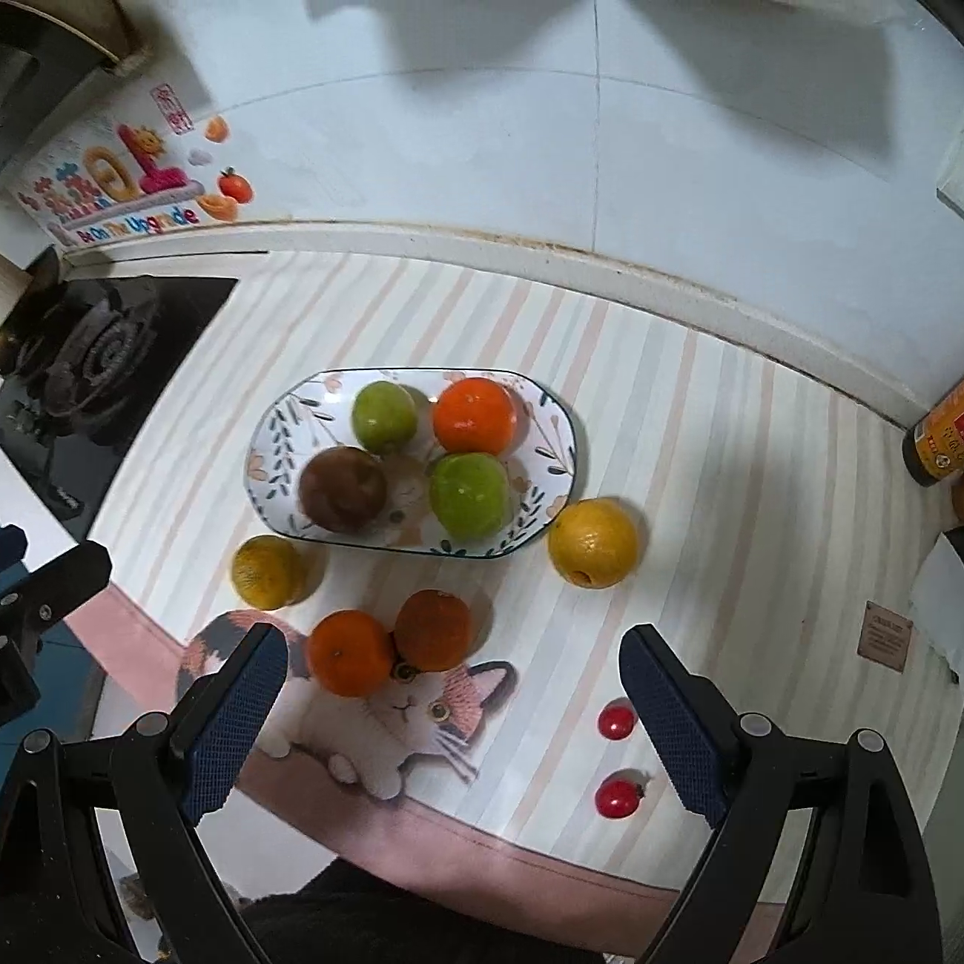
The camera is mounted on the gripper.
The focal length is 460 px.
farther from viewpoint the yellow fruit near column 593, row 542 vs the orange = the orange
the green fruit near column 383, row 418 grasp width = 5.4 cm
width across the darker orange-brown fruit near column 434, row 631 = 5.3 cm
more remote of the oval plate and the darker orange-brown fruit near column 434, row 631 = the oval plate
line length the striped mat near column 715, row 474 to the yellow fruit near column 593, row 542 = 14.9 cm
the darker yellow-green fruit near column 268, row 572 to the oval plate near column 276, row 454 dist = 12.4 cm
